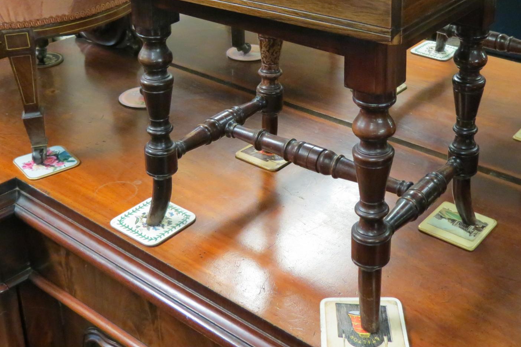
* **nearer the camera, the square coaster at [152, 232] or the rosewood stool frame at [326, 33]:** the rosewood stool frame
